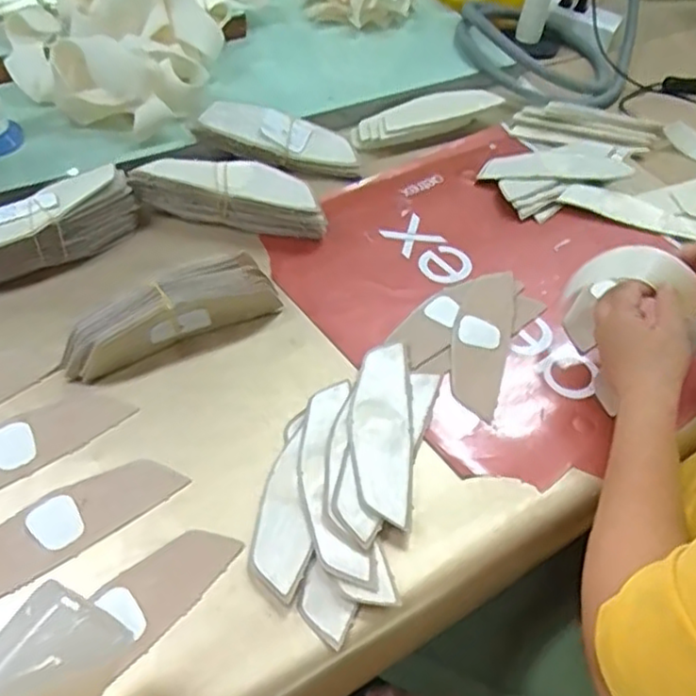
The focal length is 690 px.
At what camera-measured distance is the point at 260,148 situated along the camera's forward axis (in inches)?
28.53

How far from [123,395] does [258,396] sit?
0.111 m

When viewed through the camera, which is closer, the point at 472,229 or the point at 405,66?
the point at 472,229

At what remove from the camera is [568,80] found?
90.8cm

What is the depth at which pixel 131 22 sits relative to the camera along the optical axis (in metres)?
0.737

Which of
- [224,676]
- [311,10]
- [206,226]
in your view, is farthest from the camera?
[311,10]

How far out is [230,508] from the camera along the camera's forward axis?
51.2cm

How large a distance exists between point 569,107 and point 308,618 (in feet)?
2.185

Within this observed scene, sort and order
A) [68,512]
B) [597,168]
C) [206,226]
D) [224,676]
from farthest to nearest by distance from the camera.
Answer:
[597,168]
[206,226]
[68,512]
[224,676]

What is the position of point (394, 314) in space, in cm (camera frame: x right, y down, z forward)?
(4.3, -3.1, 64.4)

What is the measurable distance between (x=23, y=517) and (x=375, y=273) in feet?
1.209

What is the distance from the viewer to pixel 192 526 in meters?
0.500

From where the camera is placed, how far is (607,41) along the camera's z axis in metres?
0.976

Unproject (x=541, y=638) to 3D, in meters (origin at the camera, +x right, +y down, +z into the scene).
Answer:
(0.165, 0.247, 0.590)

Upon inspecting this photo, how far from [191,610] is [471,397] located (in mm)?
282

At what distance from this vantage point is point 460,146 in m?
0.820

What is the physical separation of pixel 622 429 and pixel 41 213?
1.676 feet

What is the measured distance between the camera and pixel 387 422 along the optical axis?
0.562m

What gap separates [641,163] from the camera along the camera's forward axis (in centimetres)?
82.2

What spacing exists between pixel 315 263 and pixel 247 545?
28.7 centimetres

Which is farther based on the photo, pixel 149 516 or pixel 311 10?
pixel 311 10

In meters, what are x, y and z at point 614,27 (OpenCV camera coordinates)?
(0.378, -0.455, 0.985)

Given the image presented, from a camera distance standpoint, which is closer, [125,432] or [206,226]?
[125,432]
